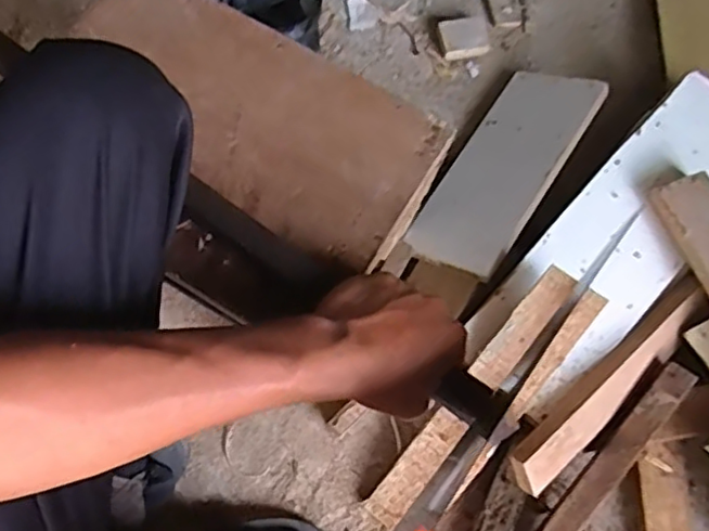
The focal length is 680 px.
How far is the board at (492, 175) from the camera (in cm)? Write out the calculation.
Endpoints: (562, 76), (443, 264)
True span: about 23.5 cm
Span in the image = sqrt((562 - 443)^2 + (264 - 76)^2) = 222 px
Distance from the camera = focal length * true span / span in the image = 680 * 23.5 / 222 = 72.0 cm
